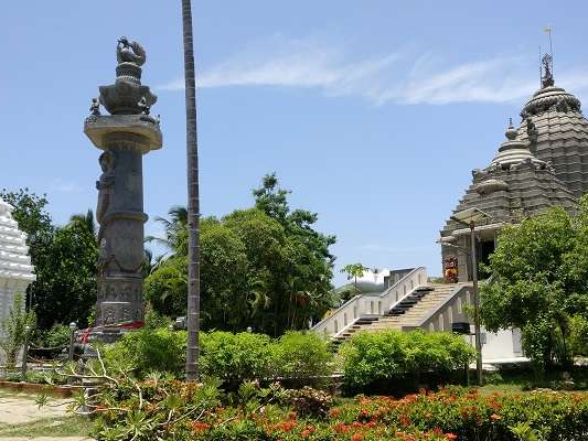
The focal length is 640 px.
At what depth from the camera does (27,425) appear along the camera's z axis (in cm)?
1064

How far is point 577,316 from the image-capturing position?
15.8m

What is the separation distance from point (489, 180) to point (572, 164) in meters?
11.2

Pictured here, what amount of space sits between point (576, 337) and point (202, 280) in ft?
50.0

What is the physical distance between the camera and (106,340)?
58.2 ft

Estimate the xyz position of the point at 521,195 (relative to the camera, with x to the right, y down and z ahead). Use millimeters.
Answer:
(10307, -1126, 29525)

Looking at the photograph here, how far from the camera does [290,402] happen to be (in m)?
9.07

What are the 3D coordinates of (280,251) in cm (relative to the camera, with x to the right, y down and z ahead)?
(-60, 140, 2853)

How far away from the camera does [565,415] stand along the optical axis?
26.0 ft

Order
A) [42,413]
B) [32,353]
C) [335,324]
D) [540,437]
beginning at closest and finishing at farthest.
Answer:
[540,437]
[42,413]
[335,324]
[32,353]

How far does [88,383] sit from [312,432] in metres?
6.55

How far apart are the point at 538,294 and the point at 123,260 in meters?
11.4

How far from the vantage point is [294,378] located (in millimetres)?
13829

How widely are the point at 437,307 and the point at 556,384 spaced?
4.97 metres

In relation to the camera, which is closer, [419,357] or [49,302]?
[419,357]

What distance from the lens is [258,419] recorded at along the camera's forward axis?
6550 mm

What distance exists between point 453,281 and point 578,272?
1136 centimetres

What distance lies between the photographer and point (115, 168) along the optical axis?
751 inches

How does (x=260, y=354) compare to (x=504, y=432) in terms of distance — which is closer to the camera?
(x=504, y=432)

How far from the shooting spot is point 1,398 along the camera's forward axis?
1461 cm

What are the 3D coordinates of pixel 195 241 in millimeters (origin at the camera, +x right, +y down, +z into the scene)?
(-1589, 348, 10325)

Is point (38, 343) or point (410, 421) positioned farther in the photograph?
point (38, 343)

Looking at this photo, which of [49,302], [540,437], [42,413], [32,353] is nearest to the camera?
[540,437]
